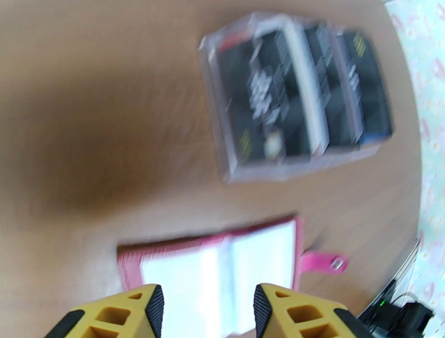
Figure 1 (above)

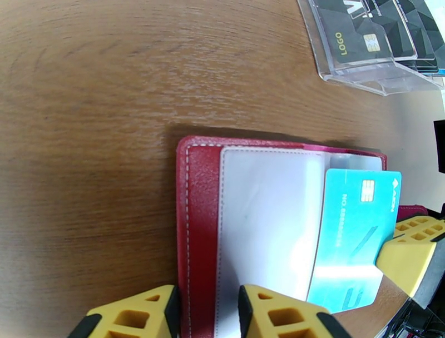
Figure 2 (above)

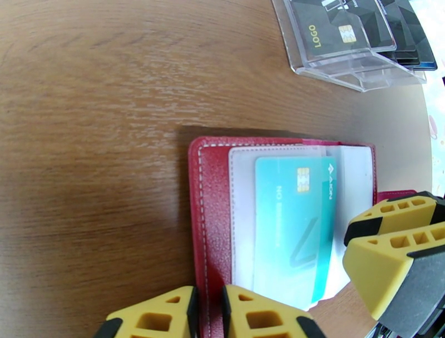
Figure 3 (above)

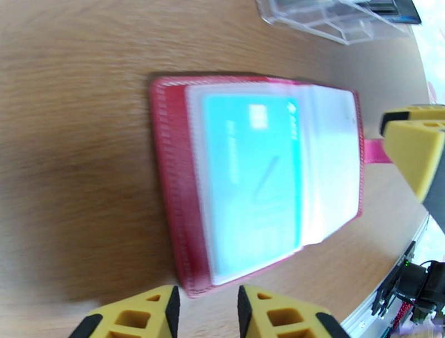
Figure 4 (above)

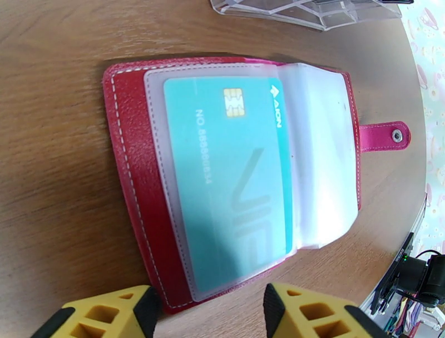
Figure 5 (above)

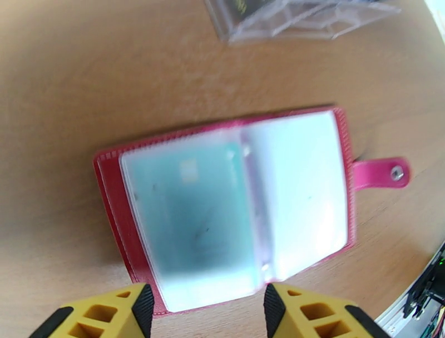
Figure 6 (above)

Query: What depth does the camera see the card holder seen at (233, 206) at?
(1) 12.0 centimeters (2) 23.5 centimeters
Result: 1
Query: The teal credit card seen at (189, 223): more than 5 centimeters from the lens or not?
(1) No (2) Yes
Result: 2
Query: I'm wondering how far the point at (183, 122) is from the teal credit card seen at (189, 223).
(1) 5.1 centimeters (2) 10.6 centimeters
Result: 1
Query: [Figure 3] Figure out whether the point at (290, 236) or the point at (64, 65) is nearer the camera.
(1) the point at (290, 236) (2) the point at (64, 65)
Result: 2
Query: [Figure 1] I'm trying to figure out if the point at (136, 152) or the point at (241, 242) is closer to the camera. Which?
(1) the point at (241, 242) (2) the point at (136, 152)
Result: 2
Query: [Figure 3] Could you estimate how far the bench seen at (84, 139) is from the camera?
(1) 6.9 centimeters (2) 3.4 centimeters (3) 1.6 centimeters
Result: 1
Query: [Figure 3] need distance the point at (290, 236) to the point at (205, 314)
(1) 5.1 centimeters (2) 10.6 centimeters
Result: 1
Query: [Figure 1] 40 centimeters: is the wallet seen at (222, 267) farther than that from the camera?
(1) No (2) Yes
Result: 1
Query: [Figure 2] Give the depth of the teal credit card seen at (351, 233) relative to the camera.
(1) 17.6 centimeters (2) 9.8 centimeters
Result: 2
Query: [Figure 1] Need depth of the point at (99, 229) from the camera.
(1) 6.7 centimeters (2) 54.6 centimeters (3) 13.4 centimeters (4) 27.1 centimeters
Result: 3
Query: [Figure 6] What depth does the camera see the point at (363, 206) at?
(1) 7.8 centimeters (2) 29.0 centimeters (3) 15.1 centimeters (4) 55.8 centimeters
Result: 3
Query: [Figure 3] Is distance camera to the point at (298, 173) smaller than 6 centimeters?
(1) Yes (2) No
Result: 2
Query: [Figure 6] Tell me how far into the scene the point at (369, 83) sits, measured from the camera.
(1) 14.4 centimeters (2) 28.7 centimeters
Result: 1
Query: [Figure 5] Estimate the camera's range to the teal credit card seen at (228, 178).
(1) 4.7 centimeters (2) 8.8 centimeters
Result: 2
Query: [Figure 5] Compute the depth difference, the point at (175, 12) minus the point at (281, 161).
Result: -2.3 centimeters
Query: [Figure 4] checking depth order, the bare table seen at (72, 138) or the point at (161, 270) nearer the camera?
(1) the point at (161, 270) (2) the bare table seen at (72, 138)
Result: 2
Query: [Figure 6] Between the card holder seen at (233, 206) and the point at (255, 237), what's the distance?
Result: 2.3 centimeters
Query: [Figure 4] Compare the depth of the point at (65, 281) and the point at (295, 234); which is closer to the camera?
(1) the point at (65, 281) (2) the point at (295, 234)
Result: 1
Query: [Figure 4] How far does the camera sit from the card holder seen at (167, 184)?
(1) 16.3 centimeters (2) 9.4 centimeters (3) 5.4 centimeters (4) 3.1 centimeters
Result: 2
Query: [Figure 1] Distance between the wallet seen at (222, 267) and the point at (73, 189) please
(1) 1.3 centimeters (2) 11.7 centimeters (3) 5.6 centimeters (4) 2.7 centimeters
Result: 2
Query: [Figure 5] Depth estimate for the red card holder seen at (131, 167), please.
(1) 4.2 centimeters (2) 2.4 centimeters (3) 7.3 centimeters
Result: 3
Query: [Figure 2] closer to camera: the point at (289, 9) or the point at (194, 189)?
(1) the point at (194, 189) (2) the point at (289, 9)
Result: 1
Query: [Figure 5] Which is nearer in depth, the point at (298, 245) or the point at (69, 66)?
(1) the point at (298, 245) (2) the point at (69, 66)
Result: 2
